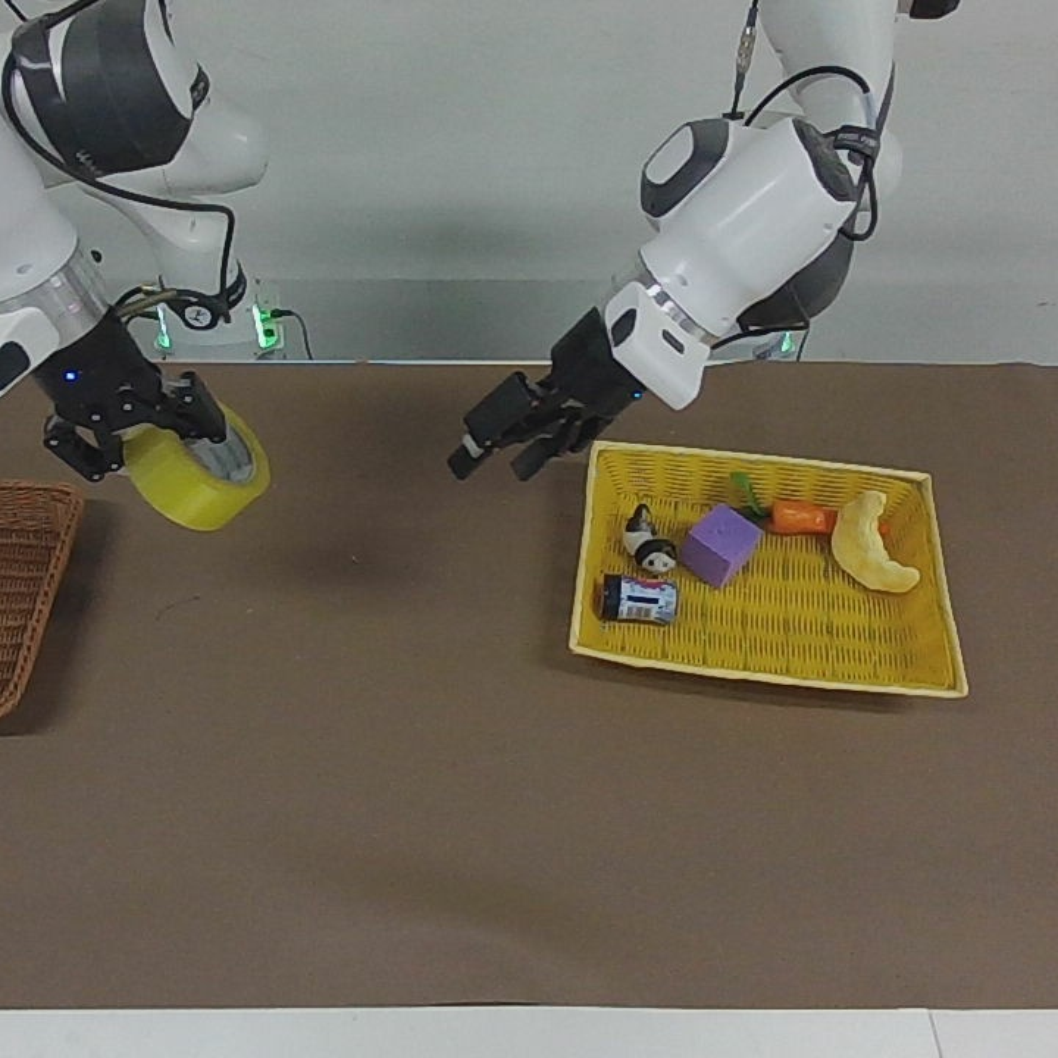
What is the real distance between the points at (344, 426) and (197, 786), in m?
0.494
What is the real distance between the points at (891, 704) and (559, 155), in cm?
118.2
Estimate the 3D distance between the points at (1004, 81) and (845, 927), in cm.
151.2
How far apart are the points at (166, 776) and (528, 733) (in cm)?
36.5
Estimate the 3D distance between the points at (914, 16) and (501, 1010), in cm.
87.5
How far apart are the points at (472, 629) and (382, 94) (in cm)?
107.0
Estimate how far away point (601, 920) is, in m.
0.822
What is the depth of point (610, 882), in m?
0.842
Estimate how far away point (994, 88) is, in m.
1.597
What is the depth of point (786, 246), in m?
0.576
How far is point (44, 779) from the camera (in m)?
0.894
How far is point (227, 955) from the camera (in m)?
0.804
